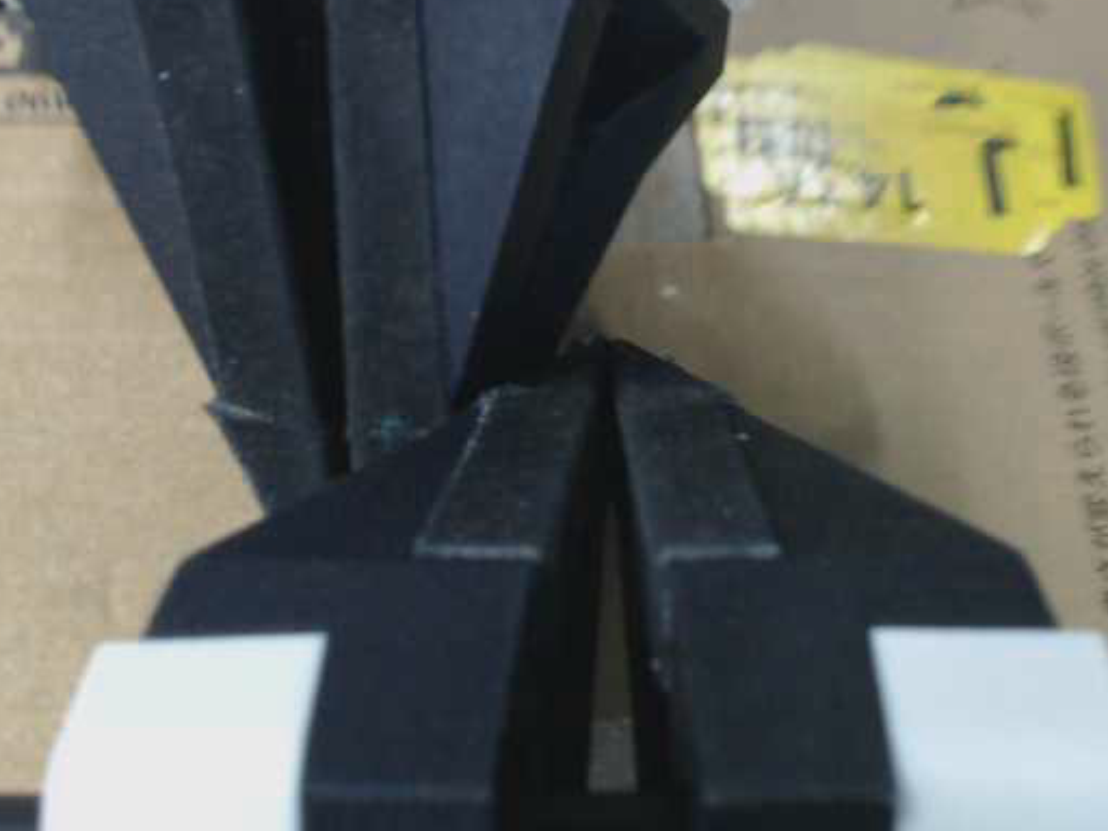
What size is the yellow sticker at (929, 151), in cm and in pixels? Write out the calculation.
Physical span ≈ 6.0 cm
Endpoints: (696, 133), (1095, 164)
Span in the image = √((1095 − 696)² + (164 − 133)²) = 400 px
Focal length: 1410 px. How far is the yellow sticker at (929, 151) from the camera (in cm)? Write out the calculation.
Distance = focal length × physical span ÷ span in the image = 1410 × 6.0 ÷ 400 = 21.1 cm
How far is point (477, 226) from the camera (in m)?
0.110
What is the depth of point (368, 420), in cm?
11.8
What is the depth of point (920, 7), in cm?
22.1
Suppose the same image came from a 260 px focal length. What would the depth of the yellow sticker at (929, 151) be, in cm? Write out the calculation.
Distance = focal length × physical span ÷ span in the image = 260 × 6.0 ÷ 400 = 3.9 cm
